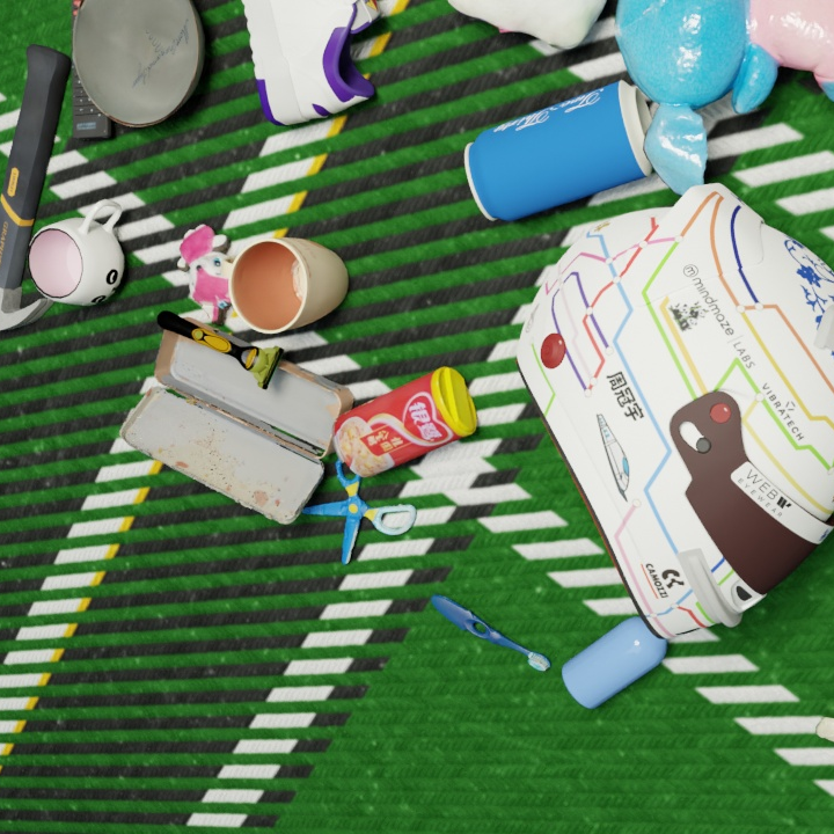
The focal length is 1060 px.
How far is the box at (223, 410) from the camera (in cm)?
106.8
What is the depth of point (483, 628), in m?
1.016
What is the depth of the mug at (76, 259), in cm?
109.3
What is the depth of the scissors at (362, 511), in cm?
105.9
